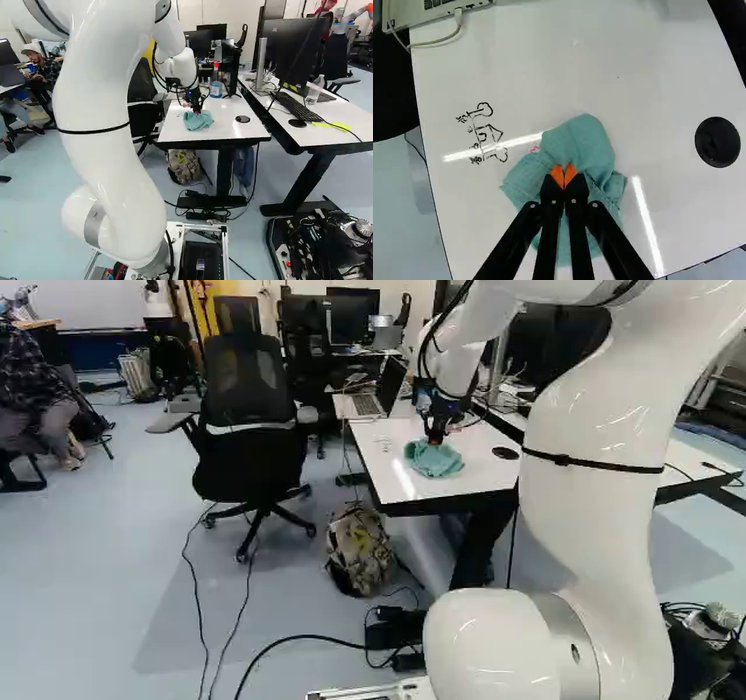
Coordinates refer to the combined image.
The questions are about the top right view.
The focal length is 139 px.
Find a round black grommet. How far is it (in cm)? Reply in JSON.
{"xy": [717, 142], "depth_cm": 23.9}
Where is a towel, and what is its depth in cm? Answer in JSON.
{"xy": [583, 143], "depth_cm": 20.6}
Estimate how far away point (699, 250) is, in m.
0.225
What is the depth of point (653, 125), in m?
0.243
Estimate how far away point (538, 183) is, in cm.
19.3
